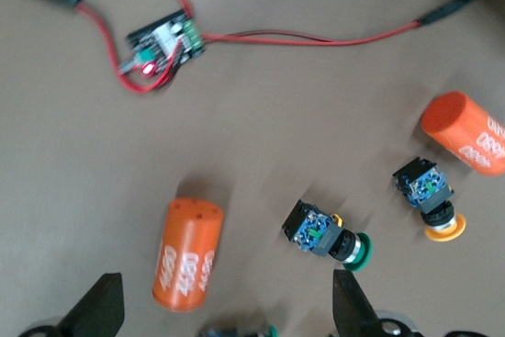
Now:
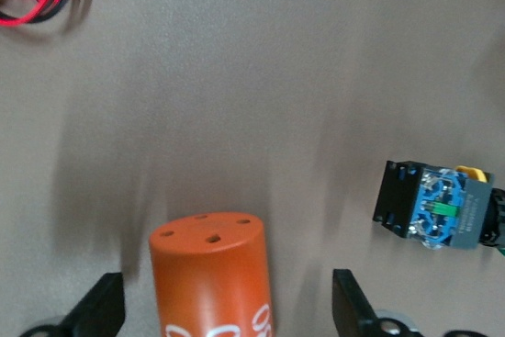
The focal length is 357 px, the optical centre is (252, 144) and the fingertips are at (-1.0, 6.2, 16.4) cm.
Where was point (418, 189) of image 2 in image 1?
[304, 220]
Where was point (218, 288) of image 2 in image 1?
[194, 236]
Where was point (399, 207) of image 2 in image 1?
[293, 226]
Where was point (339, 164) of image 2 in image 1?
[272, 194]
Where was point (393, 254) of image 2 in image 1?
[286, 249]
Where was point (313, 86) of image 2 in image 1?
[271, 151]
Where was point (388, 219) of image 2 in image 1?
[287, 229]
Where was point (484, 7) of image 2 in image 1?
[379, 134]
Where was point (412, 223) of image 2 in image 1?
[296, 235]
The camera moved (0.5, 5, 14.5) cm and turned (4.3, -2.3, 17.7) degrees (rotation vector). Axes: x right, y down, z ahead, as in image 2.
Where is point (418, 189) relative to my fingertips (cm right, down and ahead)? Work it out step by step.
In image 1: (304, 220)
Lens distortion: small
Without the rotation = (304, 220) rotated by (-4.3, 2.3, -17.7) degrees = (345, 227)
Parallax in x = 345 − 418 = -73 px
Pixels from centre = 345 − 252 = 93 px
Depth = (focal length × move right − pixels from centre × move ahead) / parallax = (357 × 0.5 − 93 × 14.5) / (-73) = (178.5 − 1348.5) / (-73) = -1170 / (-73) = 16.0 cm
Right of the camera = (x − centre x) × depth / focal length = (418 − 252) × 16.0 / 357 = 7.4 cm
Down from the camera = (y − centre y) × depth / focal length = (189 − 144) × 16.0 / 357 = 2.0 cm
From the fingertips = (right, down, depth) − fingertips = (7.4, 2.0, 16.0) − (-1.0, 6.2, 16.4) = (8.4, -4.2, -0.4) cm
Between the fingers? no
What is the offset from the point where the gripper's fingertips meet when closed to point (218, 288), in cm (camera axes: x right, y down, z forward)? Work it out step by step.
In image 1: (194, 236)
Lens distortion: small
Without the rotation = (194, 236) rotated by (-4.3, 2.3, -17.7) degrees = (243, 276)
Parallax in x = 243 − 218 = 25 px
Pixels from centre = 243 − 252 = -9 px
Depth = (focal length × move right − pixels from centre × move ahead) / parallax = (357 × 0.5 − (-9) × 14.5) / 25 = (178.5 − (-130.5)) / 25 = 309 / 25 = 12.4 cm
Right of the camera = (x − centre x) × depth / focal length = (218 − 252) × 12.4 / 357 = -1.2 cm
Down from the camera = (y − centre y) × depth / focal length = (288 − 144) × 12.4 / 357 = 5.0 cm
From the fingertips = (right, down, depth) − fingertips = (-1.2, 5.0, 12.4) − (-1.0, 6.2, 16.4) = (-0.2, -1.2, -4.0) cm
Between the fingers? maybe
